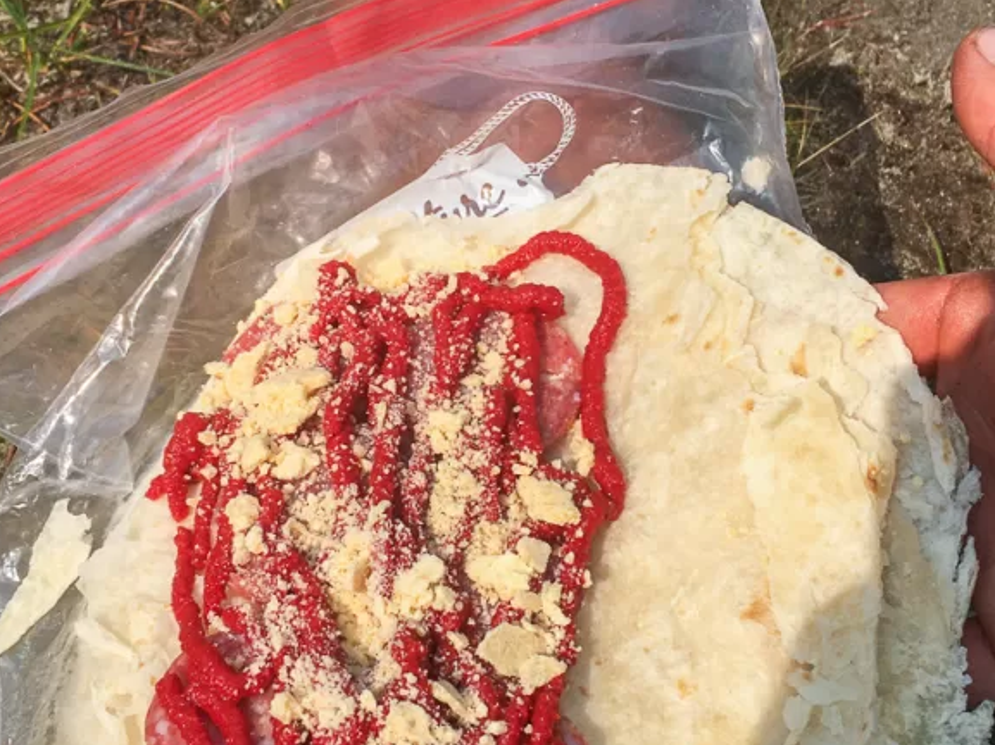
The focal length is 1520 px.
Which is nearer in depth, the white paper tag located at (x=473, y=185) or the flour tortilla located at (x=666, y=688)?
flour tortilla
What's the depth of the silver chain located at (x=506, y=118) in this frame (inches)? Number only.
15.9
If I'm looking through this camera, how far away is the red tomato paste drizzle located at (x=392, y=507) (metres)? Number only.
0.338
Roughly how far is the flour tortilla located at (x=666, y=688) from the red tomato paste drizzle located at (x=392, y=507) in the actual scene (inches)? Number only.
2.9
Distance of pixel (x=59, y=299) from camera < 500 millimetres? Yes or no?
Yes
